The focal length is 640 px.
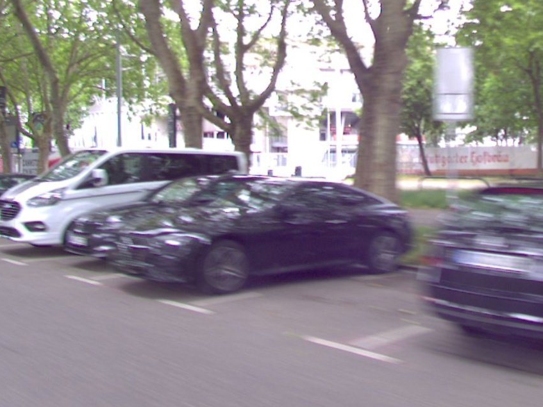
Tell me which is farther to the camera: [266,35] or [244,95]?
[266,35]

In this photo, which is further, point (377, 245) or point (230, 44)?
point (230, 44)

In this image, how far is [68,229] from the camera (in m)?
10.3

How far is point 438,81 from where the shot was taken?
10620 millimetres

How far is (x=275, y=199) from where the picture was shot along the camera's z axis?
34.0 feet

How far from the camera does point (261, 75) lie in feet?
96.1

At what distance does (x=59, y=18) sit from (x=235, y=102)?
77.3ft

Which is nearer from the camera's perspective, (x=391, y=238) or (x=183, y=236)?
(x=183, y=236)

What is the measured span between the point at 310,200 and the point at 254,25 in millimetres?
26742

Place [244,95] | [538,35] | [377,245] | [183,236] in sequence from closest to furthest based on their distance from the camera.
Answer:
[183,236] → [377,245] → [244,95] → [538,35]

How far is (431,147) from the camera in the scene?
56.9 m

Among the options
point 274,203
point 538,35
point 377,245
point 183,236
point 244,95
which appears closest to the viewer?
point 183,236

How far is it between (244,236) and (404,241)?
2.91 m

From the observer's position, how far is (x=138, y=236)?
789cm

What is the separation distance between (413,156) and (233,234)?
4268 centimetres

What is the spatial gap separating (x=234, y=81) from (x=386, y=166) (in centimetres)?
1810

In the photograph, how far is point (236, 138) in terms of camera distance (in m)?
27.8

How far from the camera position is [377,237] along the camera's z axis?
9495 mm

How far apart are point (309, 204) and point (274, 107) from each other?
20.1 meters

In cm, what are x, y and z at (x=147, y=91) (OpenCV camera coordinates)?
(-859, -773, 4609)

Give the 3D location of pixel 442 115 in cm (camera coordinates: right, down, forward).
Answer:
(292, -146, 1063)

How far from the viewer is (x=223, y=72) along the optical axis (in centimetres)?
2678

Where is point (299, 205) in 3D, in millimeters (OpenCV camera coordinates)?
(393, 23, 8580)
